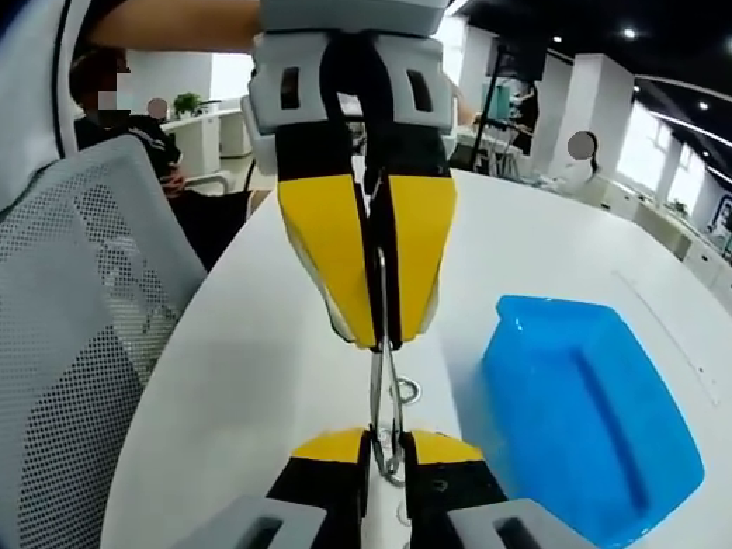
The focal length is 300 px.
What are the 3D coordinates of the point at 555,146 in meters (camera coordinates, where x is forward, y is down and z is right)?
(3.419, -1.953, 2.708)

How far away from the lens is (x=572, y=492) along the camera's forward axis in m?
0.108

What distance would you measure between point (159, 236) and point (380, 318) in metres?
0.238

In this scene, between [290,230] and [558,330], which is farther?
[558,330]

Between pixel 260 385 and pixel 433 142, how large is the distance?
0.164m

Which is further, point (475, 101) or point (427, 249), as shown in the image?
point (475, 101)

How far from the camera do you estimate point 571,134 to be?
3050 mm

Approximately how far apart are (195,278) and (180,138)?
10.993 ft

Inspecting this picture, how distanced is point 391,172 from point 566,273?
367 mm

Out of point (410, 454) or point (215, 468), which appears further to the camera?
point (215, 468)

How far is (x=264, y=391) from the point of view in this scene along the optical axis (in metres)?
0.167

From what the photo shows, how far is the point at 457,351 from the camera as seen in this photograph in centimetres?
20.9

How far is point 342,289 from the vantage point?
0.075 m

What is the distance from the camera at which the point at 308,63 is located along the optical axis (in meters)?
0.093

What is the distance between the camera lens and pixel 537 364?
19.7cm

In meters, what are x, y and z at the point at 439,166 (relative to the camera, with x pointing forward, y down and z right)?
(0.087, -0.034, 0.022)

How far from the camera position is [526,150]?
2103 millimetres
